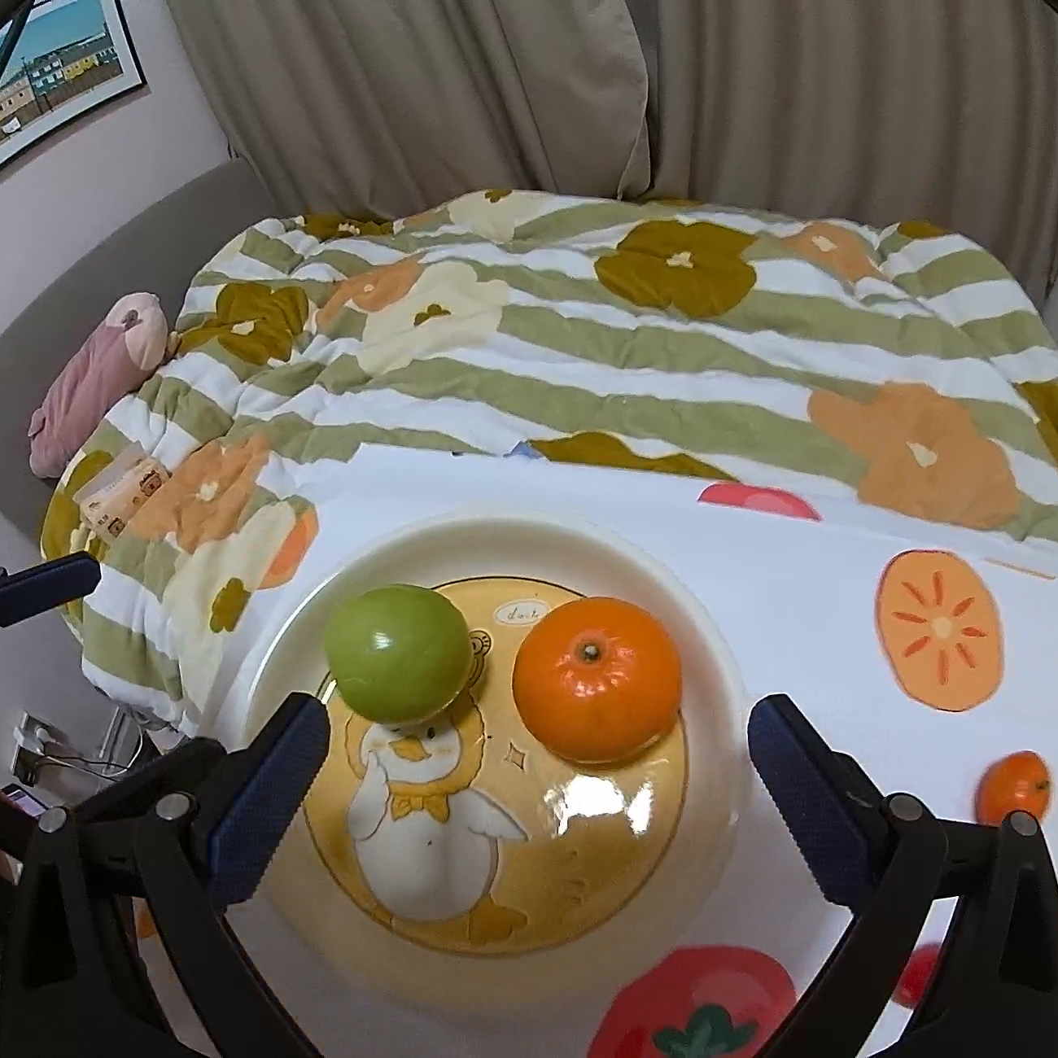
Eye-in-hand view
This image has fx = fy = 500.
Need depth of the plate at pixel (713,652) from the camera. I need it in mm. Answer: ~162 millimetres
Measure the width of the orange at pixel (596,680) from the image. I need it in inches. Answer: ~2.2 inches
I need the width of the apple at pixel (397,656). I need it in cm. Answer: ~5.5 centimetres
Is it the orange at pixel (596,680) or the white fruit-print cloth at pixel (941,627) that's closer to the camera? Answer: the orange
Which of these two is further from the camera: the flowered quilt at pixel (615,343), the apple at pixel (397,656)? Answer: the flowered quilt
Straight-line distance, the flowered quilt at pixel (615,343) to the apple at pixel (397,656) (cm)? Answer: ~56.1 centimetres
